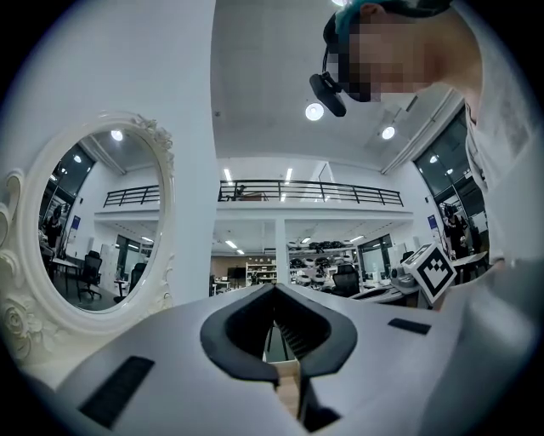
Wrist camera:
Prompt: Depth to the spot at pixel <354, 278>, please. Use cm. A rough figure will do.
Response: Close to 204 centimeters.

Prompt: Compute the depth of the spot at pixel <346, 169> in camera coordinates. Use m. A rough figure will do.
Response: Looks like 4.72 meters.

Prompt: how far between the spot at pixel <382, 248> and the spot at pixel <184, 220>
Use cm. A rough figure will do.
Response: Around 774 centimeters.

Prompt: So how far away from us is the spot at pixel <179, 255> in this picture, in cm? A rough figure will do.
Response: 55 centimeters, roughly.

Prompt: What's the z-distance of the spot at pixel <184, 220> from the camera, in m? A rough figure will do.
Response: Estimated at 0.61 meters.

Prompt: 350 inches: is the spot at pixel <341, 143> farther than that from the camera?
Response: No

